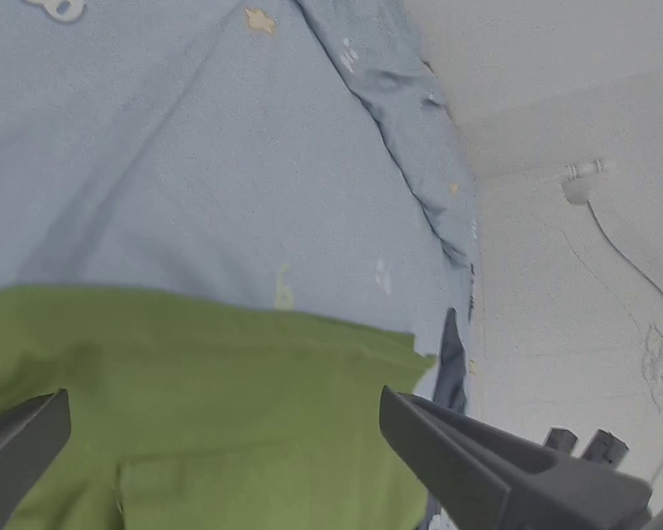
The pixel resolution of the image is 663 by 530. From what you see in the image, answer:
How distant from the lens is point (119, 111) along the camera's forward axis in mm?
129

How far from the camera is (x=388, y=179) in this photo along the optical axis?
488 millimetres

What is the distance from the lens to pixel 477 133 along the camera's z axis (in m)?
1.572

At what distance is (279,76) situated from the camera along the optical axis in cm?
26.6

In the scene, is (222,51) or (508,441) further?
(222,51)

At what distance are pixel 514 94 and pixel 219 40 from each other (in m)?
1.721

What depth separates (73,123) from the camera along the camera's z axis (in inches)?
4.24

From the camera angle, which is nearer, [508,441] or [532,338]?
[508,441]

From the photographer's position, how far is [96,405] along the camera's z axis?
103mm

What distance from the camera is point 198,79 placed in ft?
0.588

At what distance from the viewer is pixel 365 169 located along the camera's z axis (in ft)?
1.359

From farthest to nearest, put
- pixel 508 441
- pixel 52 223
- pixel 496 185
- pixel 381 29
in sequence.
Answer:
pixel 496 185 > pixel 381 29 > pixel 52 223 > pixel 508 441

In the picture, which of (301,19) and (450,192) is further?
(450,192)

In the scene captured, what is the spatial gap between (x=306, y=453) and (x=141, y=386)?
12.8 cm

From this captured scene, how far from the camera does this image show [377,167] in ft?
1.493

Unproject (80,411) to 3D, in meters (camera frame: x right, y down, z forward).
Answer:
(-0.088, 0.058, 0.098)

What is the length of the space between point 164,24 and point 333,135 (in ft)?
0.692

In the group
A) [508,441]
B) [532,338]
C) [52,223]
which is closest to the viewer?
[508,441]

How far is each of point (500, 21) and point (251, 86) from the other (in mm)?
1501

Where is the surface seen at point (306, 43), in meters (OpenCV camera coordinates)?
(-0.015, -0.241, 0.330)

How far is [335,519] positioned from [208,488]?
136mm

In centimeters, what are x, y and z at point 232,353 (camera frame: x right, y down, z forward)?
(-5.0, 4.7, 17.0)

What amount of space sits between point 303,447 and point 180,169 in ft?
0.602
